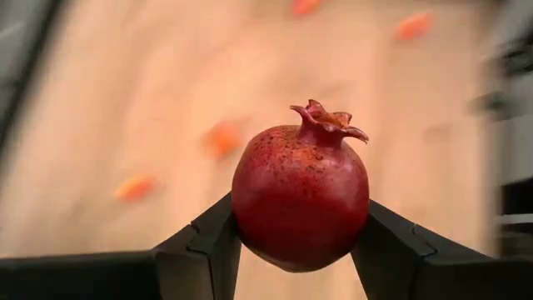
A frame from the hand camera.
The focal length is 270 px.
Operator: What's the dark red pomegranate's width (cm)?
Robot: 4.1
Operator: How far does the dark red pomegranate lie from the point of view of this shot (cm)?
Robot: 7.2
